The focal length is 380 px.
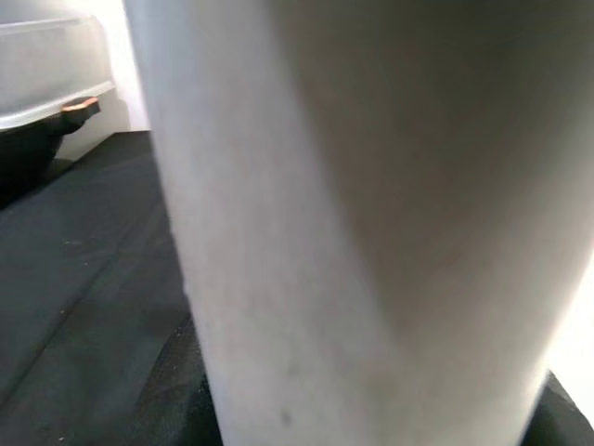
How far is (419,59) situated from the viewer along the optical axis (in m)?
0.043

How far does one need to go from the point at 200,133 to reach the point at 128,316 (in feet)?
0.738

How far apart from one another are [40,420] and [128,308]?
77mm

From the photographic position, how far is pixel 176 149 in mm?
69

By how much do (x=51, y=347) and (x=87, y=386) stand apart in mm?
43

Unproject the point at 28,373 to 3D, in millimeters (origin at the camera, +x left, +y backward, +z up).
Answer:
(152, -219, -86)

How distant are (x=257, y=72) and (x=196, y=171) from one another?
0.78 inches

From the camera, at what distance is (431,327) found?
2.00 inches

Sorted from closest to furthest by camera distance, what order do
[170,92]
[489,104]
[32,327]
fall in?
[489,104], [170,92], [32,327]

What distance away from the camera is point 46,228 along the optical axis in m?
0.339

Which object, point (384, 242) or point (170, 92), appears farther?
point (170, 92)

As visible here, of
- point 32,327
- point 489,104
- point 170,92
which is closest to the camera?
point 489,104

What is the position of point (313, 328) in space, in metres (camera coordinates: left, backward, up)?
(-0.003, -0.054, -0.015)

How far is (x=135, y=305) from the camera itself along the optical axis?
26.0cm

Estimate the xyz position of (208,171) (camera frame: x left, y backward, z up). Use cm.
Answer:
(1.4, -6.2, 0.9)

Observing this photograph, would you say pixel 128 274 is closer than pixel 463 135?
No

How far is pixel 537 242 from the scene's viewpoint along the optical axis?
0.161ft

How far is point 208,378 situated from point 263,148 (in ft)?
0.126

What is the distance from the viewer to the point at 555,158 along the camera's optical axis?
0.046 metres

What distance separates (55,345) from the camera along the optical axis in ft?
0.768

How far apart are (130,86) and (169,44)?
62.4 cm

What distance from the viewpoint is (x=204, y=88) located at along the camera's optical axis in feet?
0.210
